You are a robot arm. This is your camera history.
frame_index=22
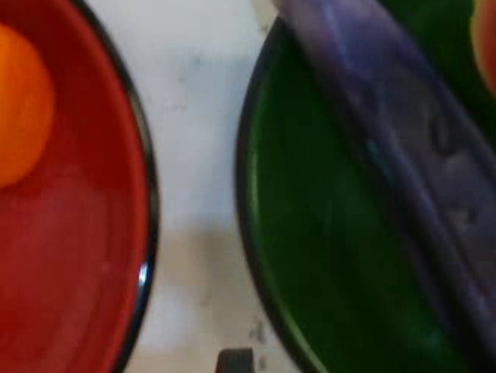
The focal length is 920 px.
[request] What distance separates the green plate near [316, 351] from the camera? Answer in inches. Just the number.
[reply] 12.2
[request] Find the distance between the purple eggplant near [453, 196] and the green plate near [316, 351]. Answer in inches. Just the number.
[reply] 2.8
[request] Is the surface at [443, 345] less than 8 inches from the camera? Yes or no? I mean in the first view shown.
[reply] No
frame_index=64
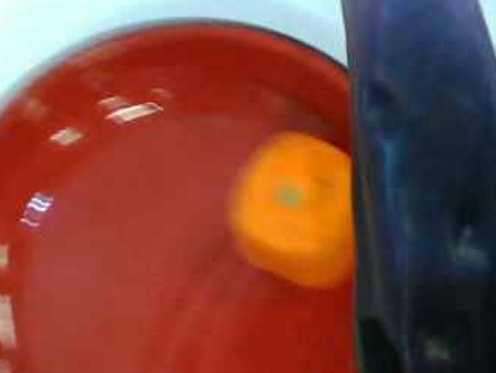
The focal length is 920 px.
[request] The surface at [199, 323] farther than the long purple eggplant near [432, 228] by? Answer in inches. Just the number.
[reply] 11.1
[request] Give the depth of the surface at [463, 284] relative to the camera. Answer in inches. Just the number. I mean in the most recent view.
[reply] 6.0
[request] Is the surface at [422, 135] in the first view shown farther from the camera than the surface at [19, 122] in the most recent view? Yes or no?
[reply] No
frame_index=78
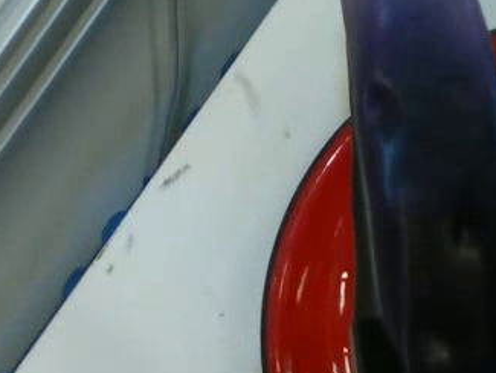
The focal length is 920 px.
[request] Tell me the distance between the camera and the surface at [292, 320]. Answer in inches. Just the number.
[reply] 15.6
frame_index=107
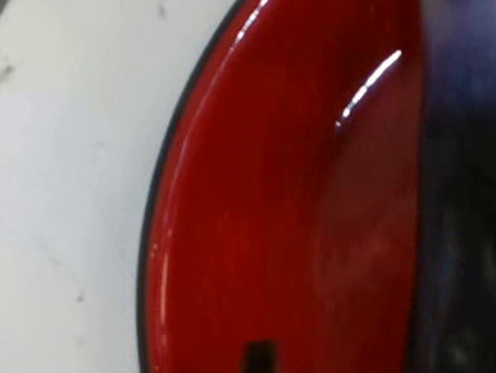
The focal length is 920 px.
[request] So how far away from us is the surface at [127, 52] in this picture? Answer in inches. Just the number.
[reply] 11.3
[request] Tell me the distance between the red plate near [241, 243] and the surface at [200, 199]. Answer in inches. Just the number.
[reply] 0.7
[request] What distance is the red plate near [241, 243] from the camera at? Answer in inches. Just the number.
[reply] 10.3
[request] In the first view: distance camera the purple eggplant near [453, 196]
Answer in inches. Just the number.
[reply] 11.4
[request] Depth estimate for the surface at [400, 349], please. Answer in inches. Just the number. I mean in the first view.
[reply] 13.0
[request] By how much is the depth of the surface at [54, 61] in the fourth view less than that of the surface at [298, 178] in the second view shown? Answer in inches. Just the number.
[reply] 3.8
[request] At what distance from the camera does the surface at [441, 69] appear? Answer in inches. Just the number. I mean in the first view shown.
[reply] 13.4
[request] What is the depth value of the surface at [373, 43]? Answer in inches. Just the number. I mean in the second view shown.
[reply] 6.2
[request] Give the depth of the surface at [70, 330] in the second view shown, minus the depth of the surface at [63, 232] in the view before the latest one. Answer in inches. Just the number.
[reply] -11.0
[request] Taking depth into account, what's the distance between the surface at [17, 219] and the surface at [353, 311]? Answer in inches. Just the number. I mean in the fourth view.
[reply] 4.3
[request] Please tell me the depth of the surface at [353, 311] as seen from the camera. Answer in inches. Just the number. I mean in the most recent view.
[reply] 10.1
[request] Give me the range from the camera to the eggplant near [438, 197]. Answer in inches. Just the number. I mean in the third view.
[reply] 6.1
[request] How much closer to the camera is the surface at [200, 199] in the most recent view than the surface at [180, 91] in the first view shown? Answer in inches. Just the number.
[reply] 4.2
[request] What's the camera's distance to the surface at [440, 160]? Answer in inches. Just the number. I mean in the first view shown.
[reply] 11.5
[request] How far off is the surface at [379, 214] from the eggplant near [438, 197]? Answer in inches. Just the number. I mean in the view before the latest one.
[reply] 0.4
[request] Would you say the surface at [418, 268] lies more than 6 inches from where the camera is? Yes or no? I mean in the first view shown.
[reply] Yes
